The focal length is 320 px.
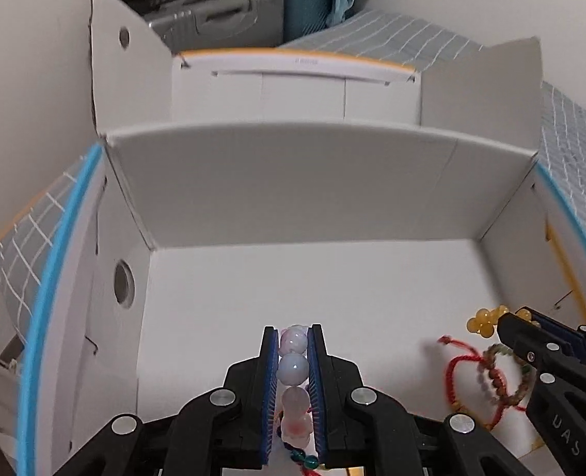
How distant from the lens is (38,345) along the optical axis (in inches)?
3.70

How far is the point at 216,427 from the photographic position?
6.5 cm

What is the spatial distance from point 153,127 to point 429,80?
38.3 cm

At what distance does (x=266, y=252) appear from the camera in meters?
0.269

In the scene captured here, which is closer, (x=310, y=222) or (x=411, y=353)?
(x=411, y=353)

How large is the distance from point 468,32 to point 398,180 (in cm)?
109.6

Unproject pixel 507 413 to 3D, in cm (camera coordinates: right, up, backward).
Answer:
(18.0, -14.1, -18.9)

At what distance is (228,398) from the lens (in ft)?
0.239

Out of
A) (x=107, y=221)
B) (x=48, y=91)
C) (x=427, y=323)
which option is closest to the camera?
(x=107, y=221)

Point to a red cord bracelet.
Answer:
(461, 373)

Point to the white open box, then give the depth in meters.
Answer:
[294,192], 0.229 meters

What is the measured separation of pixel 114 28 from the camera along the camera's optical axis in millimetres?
173

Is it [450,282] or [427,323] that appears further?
[450,282]

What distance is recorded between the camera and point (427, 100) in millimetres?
395

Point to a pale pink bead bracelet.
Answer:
(294, 370)

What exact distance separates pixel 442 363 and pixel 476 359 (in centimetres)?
3.4

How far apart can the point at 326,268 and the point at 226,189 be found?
0.346 feet

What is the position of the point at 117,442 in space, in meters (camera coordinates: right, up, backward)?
(-0.040, -0.045, -0.052)

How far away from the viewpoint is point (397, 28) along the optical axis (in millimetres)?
848

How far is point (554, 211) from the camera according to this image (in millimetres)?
192
